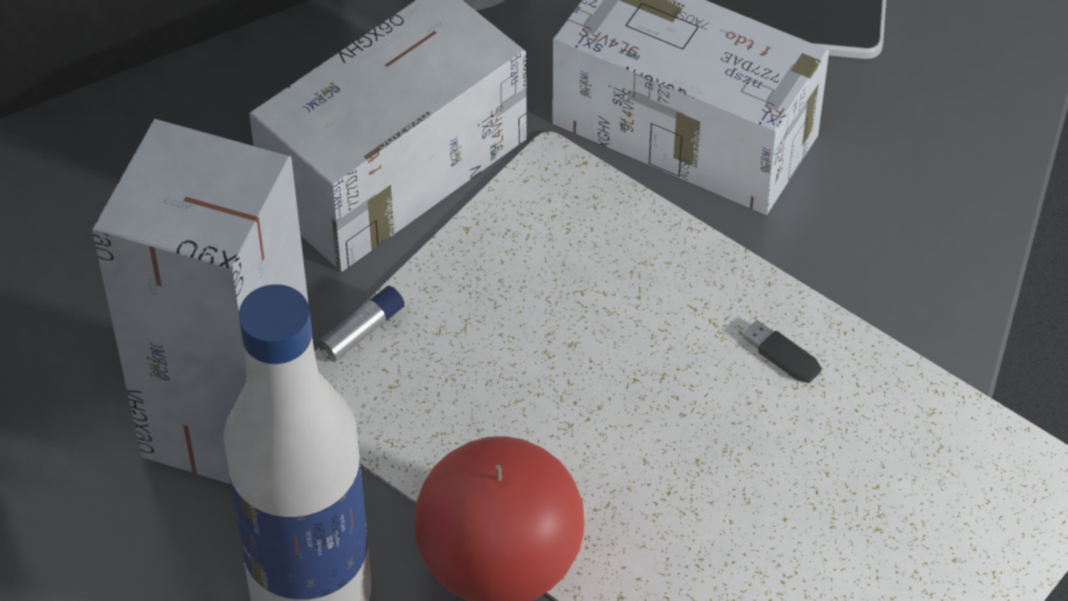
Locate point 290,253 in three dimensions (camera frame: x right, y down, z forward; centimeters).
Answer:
(-11.6, -2.2, 129.3)

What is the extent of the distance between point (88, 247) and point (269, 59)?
0.530ft

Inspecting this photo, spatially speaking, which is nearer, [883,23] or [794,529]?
[794,529]

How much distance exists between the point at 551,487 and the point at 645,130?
265mm

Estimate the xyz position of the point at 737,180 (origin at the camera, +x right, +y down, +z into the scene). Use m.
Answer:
(0.110, -0.065, 1.465)

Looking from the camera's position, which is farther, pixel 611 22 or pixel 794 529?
pixel 611 22

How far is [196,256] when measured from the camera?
47.92 inches

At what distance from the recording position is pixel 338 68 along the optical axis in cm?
144.0

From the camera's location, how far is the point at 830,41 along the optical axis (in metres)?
1.539

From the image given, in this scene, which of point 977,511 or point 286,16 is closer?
point 977,511

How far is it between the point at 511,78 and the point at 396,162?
0.082 meters

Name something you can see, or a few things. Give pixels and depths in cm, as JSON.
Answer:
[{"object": "box", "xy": [691, 92], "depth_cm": 143.2}, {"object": "bottle", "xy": [294, 462], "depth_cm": 120.2}]

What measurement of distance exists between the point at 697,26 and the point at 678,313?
0.157 meters

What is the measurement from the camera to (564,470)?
4.281 ft

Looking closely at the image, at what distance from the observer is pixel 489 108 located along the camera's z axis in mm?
1457

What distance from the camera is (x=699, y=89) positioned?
4.702 ft

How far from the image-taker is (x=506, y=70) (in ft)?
4.743

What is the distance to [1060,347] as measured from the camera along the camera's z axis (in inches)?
94.33
